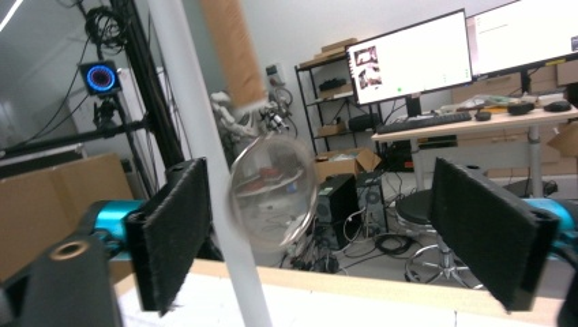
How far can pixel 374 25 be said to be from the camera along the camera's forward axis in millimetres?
2675

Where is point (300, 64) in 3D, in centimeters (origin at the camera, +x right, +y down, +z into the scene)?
(12.1, -99.2, 297.9)

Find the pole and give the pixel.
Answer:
(216, 157)

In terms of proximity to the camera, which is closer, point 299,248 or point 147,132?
point 147,132

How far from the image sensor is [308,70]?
3106mm

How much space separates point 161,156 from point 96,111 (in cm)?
32.1

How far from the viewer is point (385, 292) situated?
427 mm

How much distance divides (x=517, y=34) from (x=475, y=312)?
1.51 metres

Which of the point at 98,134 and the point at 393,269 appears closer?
the point at 98,134

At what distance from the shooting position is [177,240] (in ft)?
0.26

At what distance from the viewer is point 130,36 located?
122.5cm

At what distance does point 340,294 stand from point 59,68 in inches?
90.48

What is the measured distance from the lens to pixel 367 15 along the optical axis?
8.778 feet

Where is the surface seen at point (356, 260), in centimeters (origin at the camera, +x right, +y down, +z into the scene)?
(36.9, 53.1, 160.8)

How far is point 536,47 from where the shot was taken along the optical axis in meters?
1.33

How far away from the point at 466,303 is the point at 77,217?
1.89 metres

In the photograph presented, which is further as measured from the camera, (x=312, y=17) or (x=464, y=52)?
(x=312, y=17)

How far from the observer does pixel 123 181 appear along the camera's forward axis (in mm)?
1892
